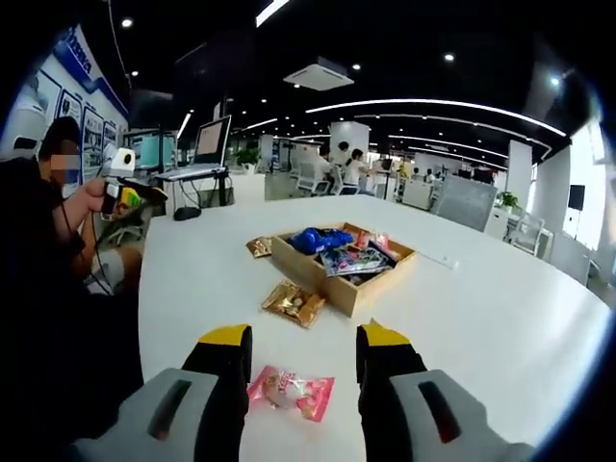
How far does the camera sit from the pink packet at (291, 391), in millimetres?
124 mm

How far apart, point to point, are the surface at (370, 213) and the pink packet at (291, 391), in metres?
0.754 m

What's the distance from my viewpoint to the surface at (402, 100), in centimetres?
305.5 cm

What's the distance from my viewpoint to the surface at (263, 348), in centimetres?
18.9 cm

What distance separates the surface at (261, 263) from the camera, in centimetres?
36.5 cm

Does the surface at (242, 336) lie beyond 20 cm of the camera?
no

